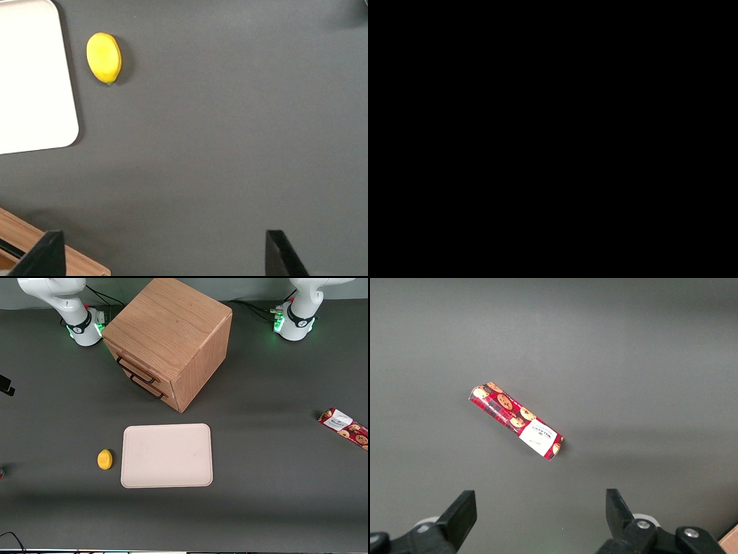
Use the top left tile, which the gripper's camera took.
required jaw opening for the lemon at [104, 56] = 5.9 cm
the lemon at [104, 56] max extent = 8.5 cm
